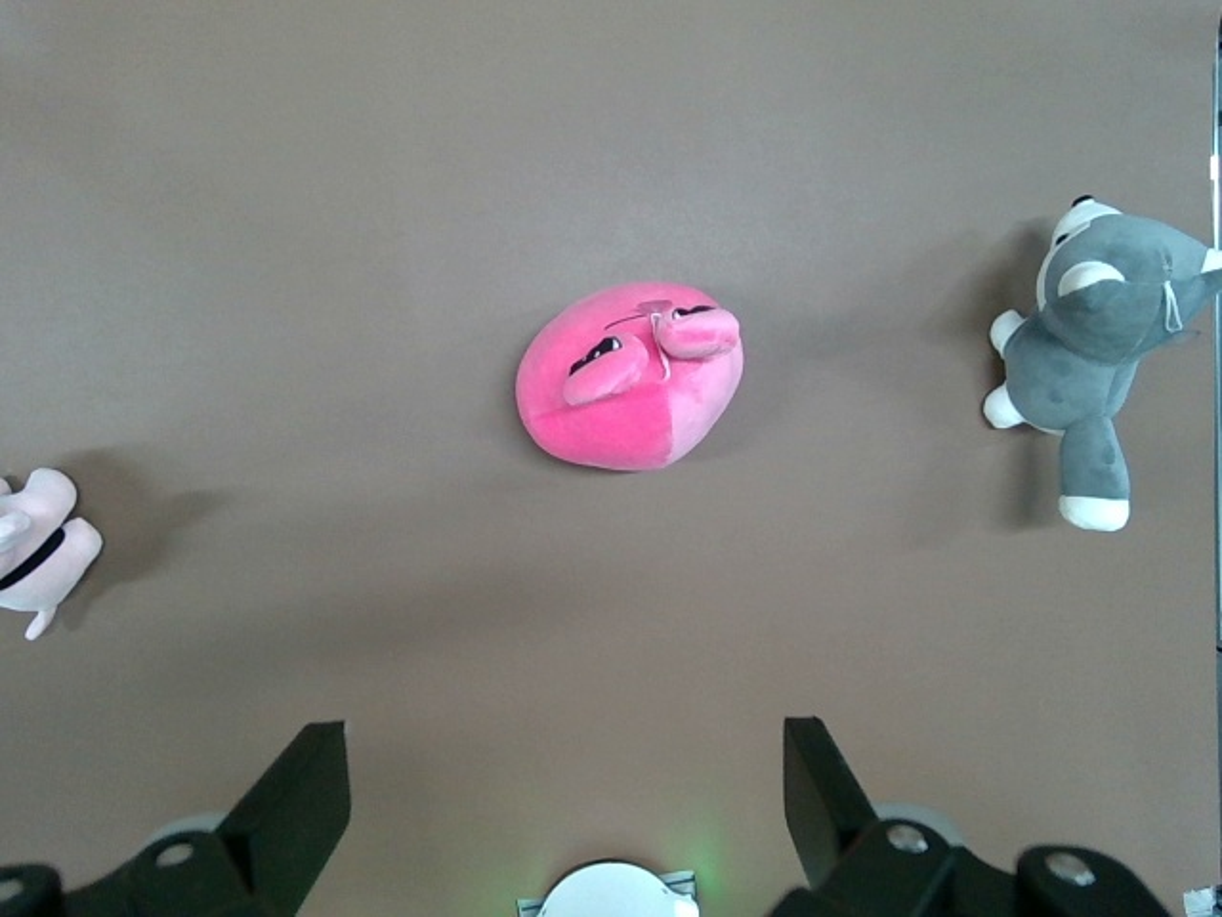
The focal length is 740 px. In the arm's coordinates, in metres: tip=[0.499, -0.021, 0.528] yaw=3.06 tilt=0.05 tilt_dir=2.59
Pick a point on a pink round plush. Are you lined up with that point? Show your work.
Pink round plush: at (625, 381)
Going straight down, the gripper lands at: (570, 457)
Offset right in the picture ~ 0.039 m
Offset up in the picture ~ 0.065 m
Picture right, in the arm's axes = (cos(yaw), sin(yaw)) = (cos(3.06), sin(3.06)) = (-0.997, 0.082)
Picture up, in the arm's axes = (-sin(yaw), cos(yaw)) = (-0.082, -0.997)
Move = offset right * picture right + offset up * picture up = 0.039 * (-0.997, 0.082) + 0.065 * (-0.082, -0.997) = (-0.044, -0.062) m
New position = tip + move = (0.499, -0.021) + (-0.044, -0.062) = (0.455, -0.083) m
Distance to move = sqrt((-0.044)**2 + (-0.062)**2) = 0.076 m
Lined up (within 0.02 m)? 0.076 >= 0.02, so no
